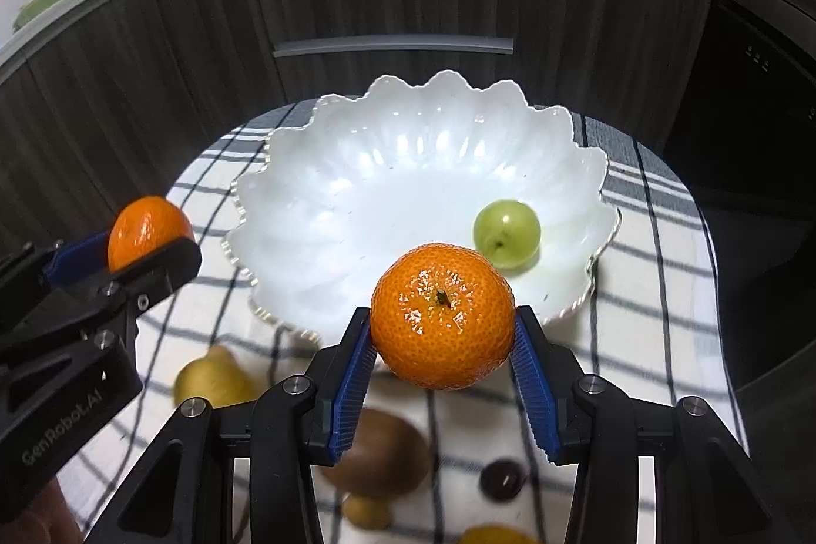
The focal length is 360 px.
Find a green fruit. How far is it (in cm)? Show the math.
Location: (507, 231)
Edge pixels: (506, 200), (506, 269)
Span in pixels = 269 - 200 = 69 px
True span: about 4.8 cm
Distance from the camera = focal length * true span / span in pixels = 360 * 4.8 / 69 = 25.0 cm
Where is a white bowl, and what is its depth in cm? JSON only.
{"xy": [393, 170], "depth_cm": 34.3}
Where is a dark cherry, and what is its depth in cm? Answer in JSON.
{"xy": [500, 478], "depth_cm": 15.9}
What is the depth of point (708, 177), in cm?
65.0
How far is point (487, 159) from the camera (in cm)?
33.6
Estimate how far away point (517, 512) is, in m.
0.160
